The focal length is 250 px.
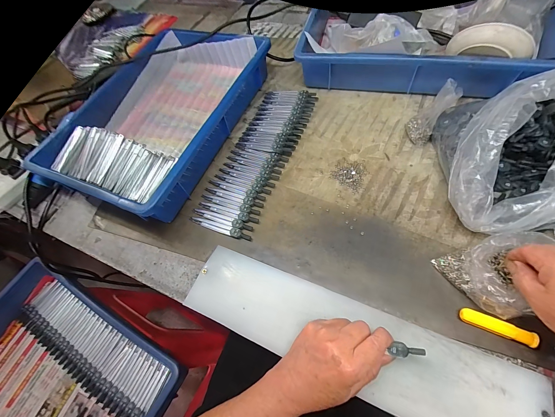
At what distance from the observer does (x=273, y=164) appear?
1.416 feet

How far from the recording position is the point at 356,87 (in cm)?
48.9

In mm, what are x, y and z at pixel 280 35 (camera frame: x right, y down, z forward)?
(8, -422, 606)

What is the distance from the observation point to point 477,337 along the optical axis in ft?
0.92

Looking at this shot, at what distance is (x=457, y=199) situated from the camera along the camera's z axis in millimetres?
330

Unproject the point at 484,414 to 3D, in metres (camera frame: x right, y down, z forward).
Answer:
(0.202, 0.202, 0.243)

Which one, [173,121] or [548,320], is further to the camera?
[173,121]

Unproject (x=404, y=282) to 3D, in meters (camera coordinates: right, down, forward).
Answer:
(0.165, 0.096, 0.322)

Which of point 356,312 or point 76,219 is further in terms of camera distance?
point 76,219

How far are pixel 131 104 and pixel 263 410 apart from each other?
568 millimetres

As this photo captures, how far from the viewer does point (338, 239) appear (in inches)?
14.17

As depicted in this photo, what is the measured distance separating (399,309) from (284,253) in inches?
6.32

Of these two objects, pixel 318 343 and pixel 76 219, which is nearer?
pixel 318 343

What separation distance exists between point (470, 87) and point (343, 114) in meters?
0.21

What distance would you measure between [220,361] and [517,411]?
1.212 feet

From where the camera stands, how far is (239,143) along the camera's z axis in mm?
466

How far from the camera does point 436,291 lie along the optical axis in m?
0.31

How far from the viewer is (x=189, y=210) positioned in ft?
1.36

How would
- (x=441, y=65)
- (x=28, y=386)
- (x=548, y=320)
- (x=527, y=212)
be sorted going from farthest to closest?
(x=28, y=386)
(x=441, y=65)
(x=527, y=212)
(x=548, y=320)

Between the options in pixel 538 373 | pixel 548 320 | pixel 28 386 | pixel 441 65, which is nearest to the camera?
pixel 548 320

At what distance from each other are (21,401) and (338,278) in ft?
1.99

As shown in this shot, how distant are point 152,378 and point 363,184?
0.49 m

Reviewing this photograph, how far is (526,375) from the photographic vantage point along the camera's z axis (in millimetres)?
253
